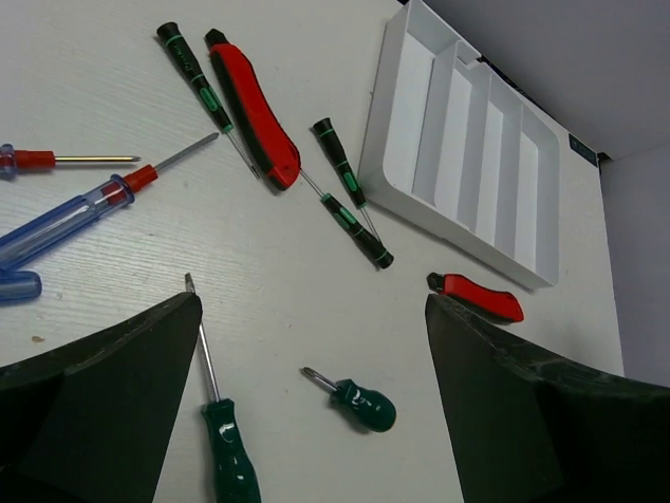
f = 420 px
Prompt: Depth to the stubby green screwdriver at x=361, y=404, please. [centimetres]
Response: 36.2

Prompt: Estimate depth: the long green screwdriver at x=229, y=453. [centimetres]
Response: 29.0

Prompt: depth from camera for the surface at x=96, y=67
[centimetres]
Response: 31.5

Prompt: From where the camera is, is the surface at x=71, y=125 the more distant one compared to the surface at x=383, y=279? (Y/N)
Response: N

